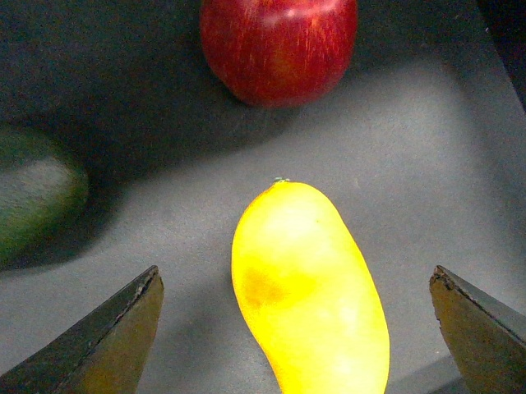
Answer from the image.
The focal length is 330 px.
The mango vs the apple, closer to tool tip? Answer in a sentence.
The closer one is the mango.
